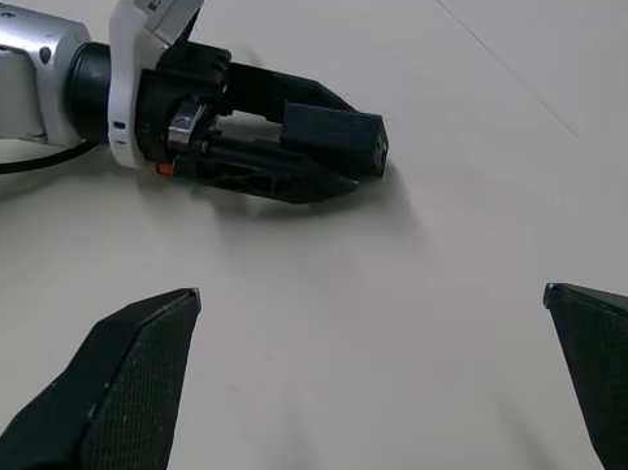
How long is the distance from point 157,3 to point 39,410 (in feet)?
0.670

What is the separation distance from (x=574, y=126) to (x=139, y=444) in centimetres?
32.0

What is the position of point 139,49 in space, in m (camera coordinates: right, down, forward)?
(-0.077, -0.082, 0.233)

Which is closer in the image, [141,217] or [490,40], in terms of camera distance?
[141,217]

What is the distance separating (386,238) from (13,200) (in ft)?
0.660

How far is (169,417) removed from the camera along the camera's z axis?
0.084 metres

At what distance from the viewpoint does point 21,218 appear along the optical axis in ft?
0.901

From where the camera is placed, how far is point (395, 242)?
25.2cm

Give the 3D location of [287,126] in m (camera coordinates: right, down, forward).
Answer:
(-0.012, -0.051, 0.247)

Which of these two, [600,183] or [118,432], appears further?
[600,183]

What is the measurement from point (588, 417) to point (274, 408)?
0.131 m

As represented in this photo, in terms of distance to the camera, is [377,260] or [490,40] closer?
[377,260]

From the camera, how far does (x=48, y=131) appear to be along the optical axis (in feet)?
0.862

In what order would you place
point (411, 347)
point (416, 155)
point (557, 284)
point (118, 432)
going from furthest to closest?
point (416, 155), point (411, 347), point (557, 284), point (118, 432)

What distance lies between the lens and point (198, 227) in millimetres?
266

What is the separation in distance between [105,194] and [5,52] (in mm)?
80

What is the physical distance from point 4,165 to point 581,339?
30.5cm

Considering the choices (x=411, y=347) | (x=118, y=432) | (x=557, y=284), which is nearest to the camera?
(x=118, y=432)

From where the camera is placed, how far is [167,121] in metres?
0.243

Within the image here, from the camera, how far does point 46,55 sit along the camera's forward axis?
24.3 cm

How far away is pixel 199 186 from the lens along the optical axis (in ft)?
0.923

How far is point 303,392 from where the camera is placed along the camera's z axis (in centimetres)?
20.0

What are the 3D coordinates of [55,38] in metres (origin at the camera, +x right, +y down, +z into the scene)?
(-0.120, -0.092, 0.245)
